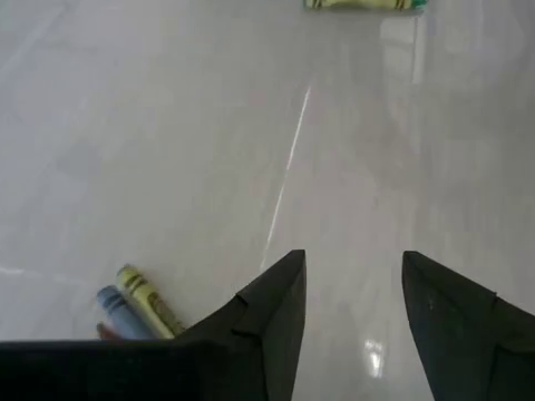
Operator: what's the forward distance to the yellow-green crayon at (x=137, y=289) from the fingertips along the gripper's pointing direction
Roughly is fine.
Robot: 0.04 m
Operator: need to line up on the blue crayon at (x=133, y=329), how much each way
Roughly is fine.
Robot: left: 0.09 m, down: 0.05 m
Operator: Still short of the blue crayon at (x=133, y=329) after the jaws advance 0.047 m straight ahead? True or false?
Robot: false
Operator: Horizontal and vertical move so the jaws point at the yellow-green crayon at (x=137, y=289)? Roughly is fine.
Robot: left: 0.09 m, down: 0.03 m
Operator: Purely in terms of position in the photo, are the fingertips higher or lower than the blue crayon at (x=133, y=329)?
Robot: higher
